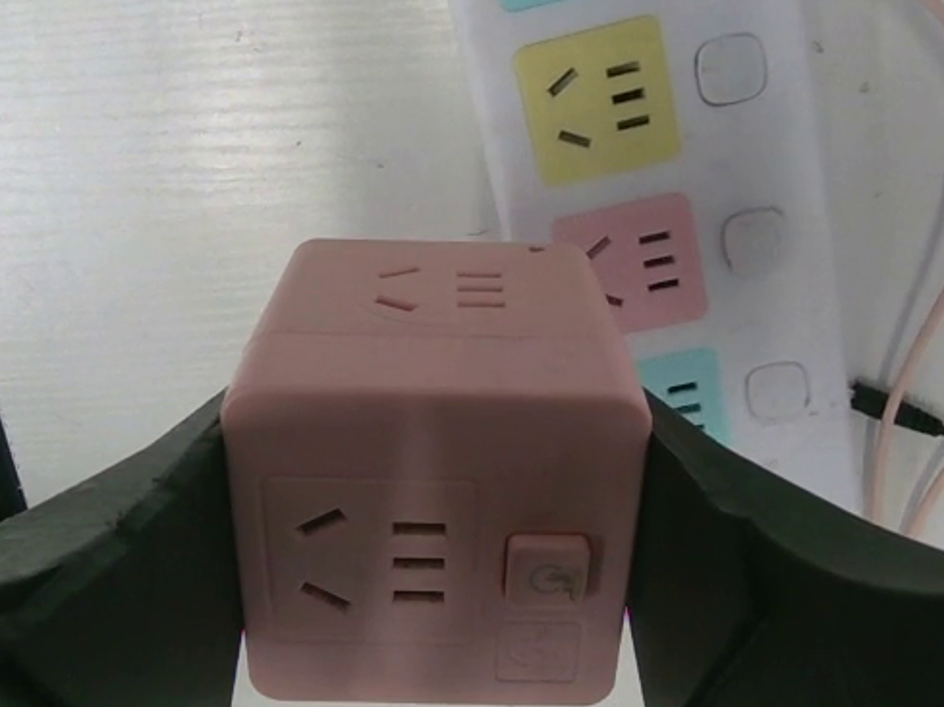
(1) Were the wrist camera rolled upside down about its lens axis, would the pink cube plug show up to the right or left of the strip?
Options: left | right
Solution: right
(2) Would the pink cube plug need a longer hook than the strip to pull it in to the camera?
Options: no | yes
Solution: no
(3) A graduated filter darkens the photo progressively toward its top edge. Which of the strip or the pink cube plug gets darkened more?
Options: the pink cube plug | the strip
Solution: the strip
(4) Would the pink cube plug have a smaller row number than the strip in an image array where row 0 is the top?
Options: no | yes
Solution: no
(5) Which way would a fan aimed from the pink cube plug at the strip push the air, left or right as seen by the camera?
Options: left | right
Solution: right
